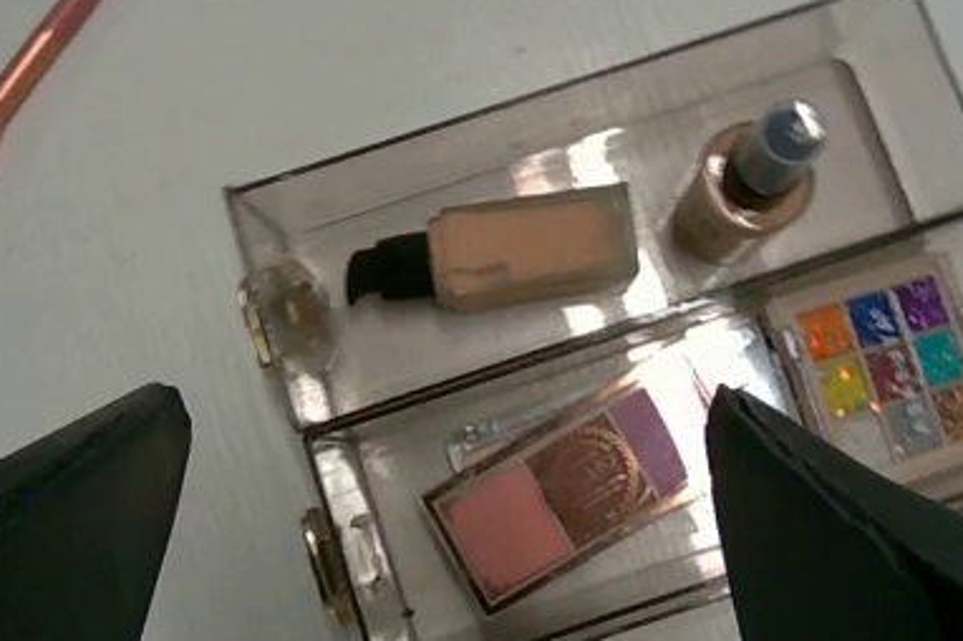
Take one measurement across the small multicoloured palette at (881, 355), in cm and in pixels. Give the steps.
True size ≈ 6.9 cm
Opposite edges: (854, 278), (924, 475)
Size in the image = √((924 - 854)² + (475 - 278)²) = 209 px
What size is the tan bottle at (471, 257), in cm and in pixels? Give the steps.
True size ≈ 9.8 cm
Opposite edges: (346, 275), (633, 234)
Size in the image = √((633 - 346)² + (275 - 234)²) = 290 px
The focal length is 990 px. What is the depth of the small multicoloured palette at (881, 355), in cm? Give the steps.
Distance = focal length · true size / size in the image = 990 · 6.9 / 209 = 32.7 cm
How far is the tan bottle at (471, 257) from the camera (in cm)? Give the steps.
Distance = focal length · true size / size in the image = 990 · 9.8 / 290 = 33.5 cm
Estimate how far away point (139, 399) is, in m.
0.135
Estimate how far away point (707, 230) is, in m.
0.326
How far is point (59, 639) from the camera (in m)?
0.106
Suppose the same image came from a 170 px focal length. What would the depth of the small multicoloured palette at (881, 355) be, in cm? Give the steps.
Distance = focal length · true size / size in the image = 170 · 6.9 / 209 = 5.6 cm
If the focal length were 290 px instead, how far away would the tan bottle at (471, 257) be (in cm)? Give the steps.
Distance = focal length · true size / size in the image = 290 · 9.8 / 290 = 9.8 cm
